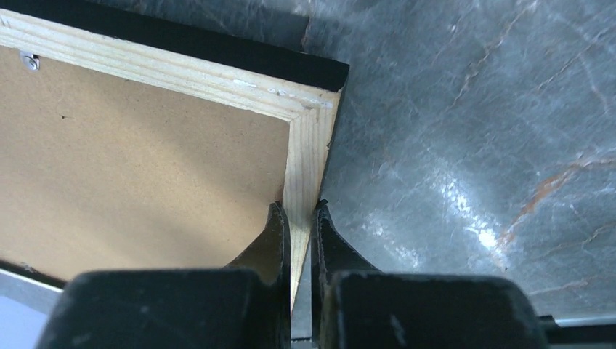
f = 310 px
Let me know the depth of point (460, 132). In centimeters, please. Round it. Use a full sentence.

The z-distance from the camera to point (460, 132) is 12 centimeters.

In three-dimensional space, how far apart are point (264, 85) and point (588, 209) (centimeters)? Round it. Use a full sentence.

Measured in 3D, the distance from point (264, 85) to point (588, 209) is 14 centimeters.

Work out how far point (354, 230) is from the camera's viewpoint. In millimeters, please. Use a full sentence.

From where the picture was taken, point (354, 230) is about 181 millimeters away.

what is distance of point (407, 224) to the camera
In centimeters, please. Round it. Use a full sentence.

Point (407, 224) is at a depth of 17 centimeters.

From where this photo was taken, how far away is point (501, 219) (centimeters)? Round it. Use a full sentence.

Point (501, 219) has a depth from the camera of 15 centimeters.

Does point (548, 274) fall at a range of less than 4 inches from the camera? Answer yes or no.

no

